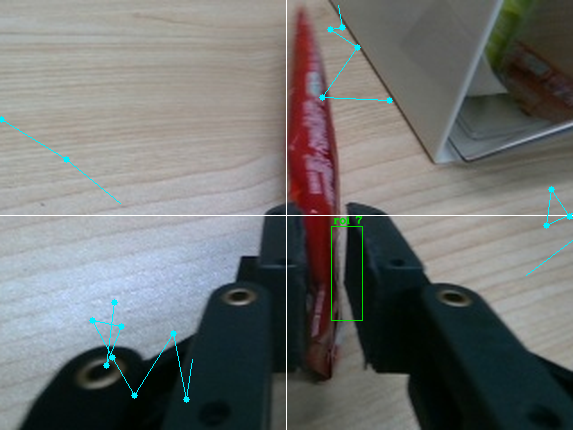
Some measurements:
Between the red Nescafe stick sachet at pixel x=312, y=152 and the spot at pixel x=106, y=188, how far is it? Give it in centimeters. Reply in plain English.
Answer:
The estimated distance from the red Nescafe stick sachet at pixel x=312, y=152 to the spot at pixel x=106, y=188 is 6.9 centimeters.
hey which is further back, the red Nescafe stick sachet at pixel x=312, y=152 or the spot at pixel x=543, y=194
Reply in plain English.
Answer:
Of the red Nescafe stick sachet at pixel x=312, y=152 and the spot at pixel x=543, y=194, the more remote from the camera is the spot at pixel x=543, y=194.
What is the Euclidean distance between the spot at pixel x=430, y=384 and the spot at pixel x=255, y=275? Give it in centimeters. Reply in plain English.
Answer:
In the real scene, the spot at pixel x=430, y=384 and the spot at pixel x=255, y=275 are separated by 3.6 centimeters, point to point.
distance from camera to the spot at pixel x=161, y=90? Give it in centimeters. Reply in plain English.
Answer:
Measured from the camera, the spot at pixel x=161, y=90 is 15.6 centimeters away.
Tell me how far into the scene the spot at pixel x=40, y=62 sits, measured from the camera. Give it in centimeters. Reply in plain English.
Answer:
Seen from the camera, the spot at pixel x=40, y=62 lies at a depth of 15.4 centimeters.
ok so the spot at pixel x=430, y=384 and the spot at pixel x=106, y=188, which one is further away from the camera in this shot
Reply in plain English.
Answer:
Looking at the spot at pixel x=430, y=384 and the spot at pixel x=106, y=188, the one further back is the spot at pixel x=106, y=188.
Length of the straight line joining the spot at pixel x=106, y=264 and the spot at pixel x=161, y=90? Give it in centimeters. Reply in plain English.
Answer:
A string stretched from the spot at pixel x=106, y=264 to the spot at pixel x=161, y=90 would measure 7.7 centimeters.
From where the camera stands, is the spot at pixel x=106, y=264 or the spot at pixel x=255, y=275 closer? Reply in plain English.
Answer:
In the depth comparison of the spot at pixel x=106, y=264 and the spot at pixel x=255, y=275, the closer one is the spot at pixel x=255, y=275.
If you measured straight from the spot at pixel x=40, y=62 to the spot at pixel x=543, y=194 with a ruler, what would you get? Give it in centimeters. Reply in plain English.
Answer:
The distance separating the spot at pixel x=40, y=62 and the spot at pixel x=543, y=194 is roughly 21.0 centimeters.
